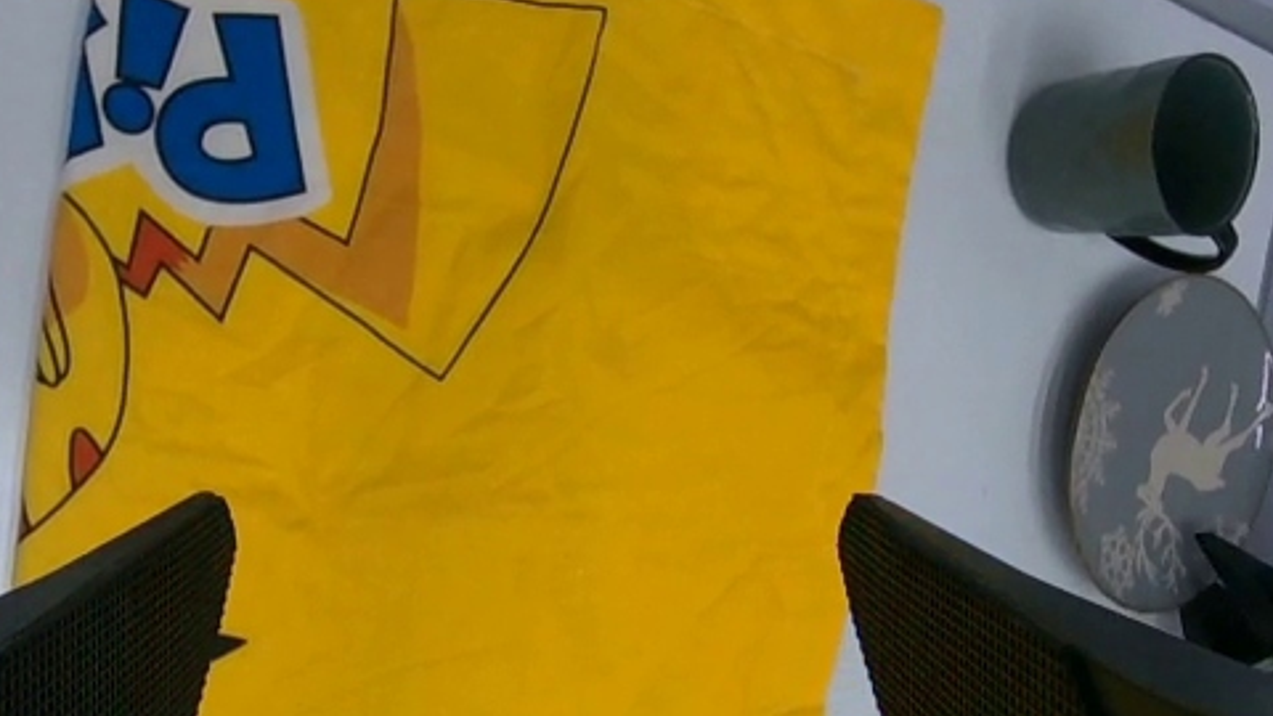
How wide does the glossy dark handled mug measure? 0.117 m
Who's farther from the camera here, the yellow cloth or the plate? the plate
